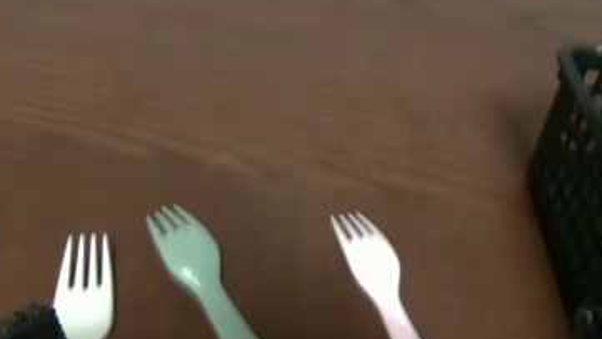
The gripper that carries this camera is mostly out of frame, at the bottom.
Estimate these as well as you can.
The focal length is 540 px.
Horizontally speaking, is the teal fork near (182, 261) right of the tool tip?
no

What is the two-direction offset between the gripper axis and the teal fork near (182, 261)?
0.061 meters left and 0.091 meters down

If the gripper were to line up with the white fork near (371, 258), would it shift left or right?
right

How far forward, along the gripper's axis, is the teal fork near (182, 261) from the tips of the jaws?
0.137 meters

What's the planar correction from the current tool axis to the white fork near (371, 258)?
0.031 meters right and 0.101 meters down

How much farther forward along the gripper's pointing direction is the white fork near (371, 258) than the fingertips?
0.152 meters

